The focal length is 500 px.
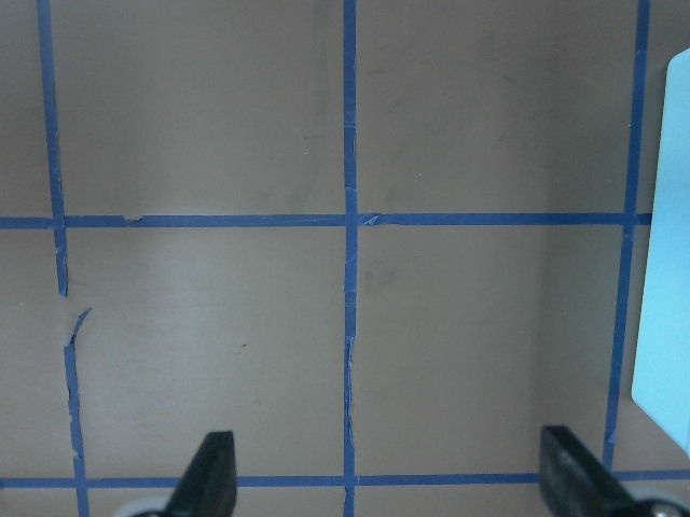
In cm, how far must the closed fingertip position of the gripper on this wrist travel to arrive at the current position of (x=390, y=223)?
28.0

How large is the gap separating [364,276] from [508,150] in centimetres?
16.0

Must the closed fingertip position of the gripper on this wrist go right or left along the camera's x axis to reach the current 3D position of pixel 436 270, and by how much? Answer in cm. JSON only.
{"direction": "right", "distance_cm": 6.2}

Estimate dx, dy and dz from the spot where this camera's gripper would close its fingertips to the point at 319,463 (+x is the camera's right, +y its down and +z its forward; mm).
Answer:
(-40, 132, 299)

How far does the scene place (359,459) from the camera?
0.46 m

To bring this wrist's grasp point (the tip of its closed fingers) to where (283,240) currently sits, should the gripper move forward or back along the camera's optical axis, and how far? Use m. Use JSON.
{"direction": "forward", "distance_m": 0.266}

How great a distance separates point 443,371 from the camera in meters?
0.45

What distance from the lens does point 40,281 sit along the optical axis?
428 millimetres

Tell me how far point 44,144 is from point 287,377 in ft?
0.93

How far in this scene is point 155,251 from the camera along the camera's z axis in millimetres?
425

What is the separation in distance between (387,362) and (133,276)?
234 millimetres

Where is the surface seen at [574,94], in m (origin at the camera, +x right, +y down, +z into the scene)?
(0.183, -0.133, 0.410)

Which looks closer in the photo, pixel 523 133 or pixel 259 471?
pixel 523 133

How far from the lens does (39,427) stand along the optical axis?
449 millimetres

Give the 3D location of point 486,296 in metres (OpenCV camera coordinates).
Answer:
(0.118, 0.036, 0.436)

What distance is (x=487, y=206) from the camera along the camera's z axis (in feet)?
1.39

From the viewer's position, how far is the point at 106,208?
419mm

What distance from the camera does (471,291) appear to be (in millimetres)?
435

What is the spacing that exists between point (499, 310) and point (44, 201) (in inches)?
15.73

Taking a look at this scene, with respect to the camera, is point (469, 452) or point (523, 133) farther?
point (469, 452)

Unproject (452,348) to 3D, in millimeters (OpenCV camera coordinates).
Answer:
(90, 83, 443)

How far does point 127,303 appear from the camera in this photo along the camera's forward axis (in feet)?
1.42

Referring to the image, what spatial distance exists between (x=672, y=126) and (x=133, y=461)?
54.6cm

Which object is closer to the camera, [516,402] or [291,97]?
[291,97]

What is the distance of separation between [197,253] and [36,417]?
0.702 ft
